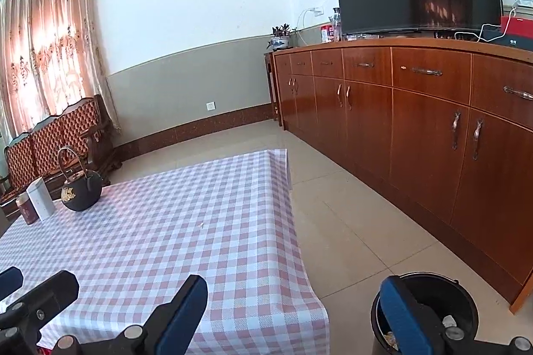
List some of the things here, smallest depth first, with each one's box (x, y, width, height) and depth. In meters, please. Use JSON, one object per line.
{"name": "black teapot", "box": [57, 146, 45, 66], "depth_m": 0.550}
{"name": "potted plant", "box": [269, 23, 22, 28], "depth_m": 2.211}

